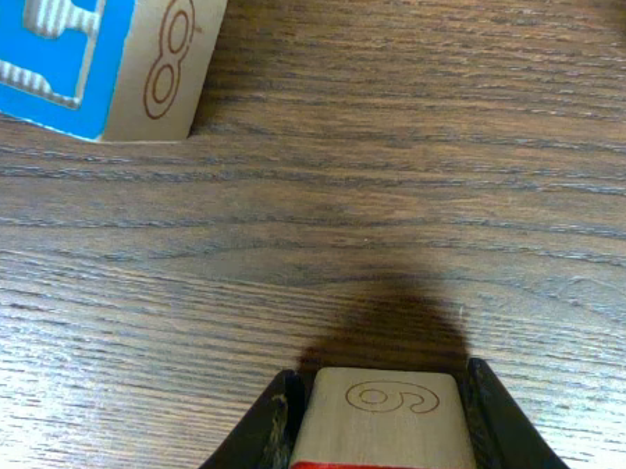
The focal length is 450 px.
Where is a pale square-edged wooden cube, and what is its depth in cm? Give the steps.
Location: (381, 434)
Endpoints: (301, 425), (465, 425)
Size in pixels = 465 - 301 = 164 px
Actual size ≈ 2.9 cm
Distance from the camera = focal length · actual size / size in pixels = 450 · 2.9 / 164 = 8.0 cm
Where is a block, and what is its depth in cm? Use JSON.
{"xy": [82, 57], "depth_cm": 5.8}
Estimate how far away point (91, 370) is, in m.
0.099
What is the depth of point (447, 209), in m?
0.093
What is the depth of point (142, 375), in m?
0.099
